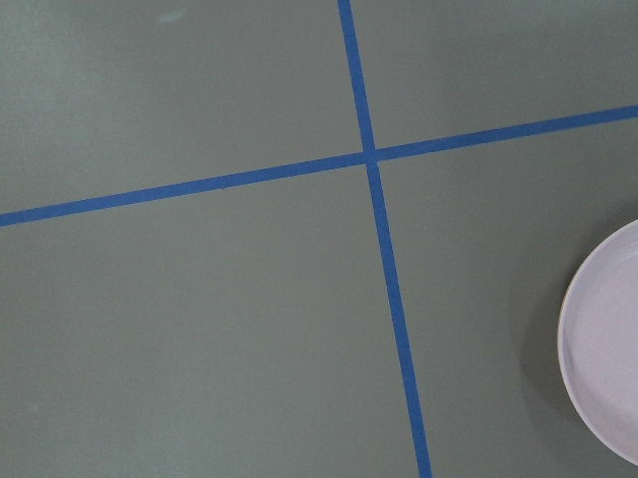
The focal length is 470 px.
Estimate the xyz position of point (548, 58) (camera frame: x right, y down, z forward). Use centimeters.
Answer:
(18.5, -14.6, 38.1)

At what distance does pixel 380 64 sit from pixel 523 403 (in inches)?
11.65

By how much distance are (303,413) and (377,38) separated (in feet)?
1.017

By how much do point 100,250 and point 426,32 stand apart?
1.046 feet

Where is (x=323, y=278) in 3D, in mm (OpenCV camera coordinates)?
(4, 32, 380)

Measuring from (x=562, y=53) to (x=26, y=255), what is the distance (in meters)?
0.465

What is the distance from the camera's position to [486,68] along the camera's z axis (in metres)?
0.382

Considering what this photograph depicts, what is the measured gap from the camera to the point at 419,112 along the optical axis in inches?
15.05

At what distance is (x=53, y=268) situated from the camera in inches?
15.13

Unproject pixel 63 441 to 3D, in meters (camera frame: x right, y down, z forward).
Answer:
(-0.208, 0.166, 0.381)

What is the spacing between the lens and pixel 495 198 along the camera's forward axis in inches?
14.93

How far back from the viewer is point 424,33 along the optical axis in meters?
0.384

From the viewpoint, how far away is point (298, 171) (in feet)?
1.256

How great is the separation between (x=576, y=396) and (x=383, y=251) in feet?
0.585

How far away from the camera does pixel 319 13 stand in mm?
386

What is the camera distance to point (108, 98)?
0.387m

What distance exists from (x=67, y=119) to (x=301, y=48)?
20.0 cm

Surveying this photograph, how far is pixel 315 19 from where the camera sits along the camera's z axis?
0.386 metres
